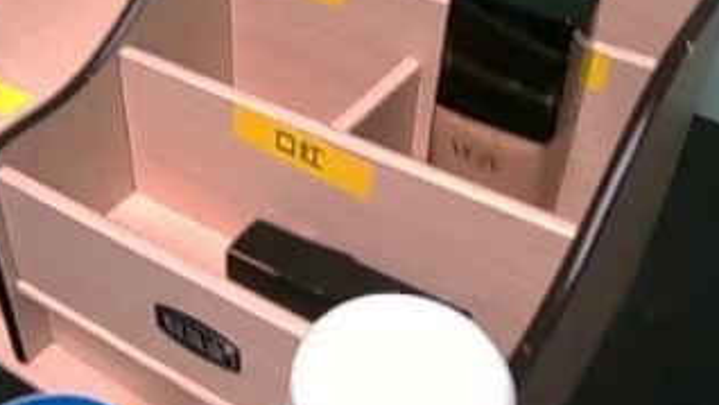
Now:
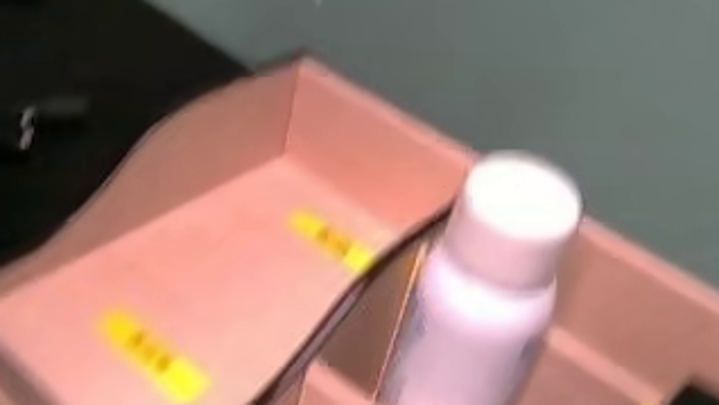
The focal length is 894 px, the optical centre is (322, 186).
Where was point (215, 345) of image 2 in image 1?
[43, 67]
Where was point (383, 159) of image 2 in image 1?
out of view
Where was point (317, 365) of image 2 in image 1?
[130, 45]
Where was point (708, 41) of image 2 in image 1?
out of view
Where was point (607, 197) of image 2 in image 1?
out of view
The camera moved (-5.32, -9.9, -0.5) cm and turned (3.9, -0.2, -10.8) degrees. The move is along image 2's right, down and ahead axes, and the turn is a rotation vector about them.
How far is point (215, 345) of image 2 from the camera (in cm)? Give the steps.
Same point in image 1: (43, 67)
Lens distortion: small
Without the rotation = (43, 67) rotated by (-3.9, 0.2, 10.8) degrees = (70, 79)
Parallax in y = 79 - 345 = -266 px
Pixels from centre = 79 - 186 = -107 px
Depth = (focal length * move down - pixels from centre * move ahead) / parallax = (894 * (-9.9) - (-107) * (-0.5)) / (-266) = (-8850.6 - 53.5) / (-266) = -8904.1 / (-266) = 33.5 cm
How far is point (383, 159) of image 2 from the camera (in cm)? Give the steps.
Same point in image 1: out of view, so can't triangulate
Depth: about 39.7 cm
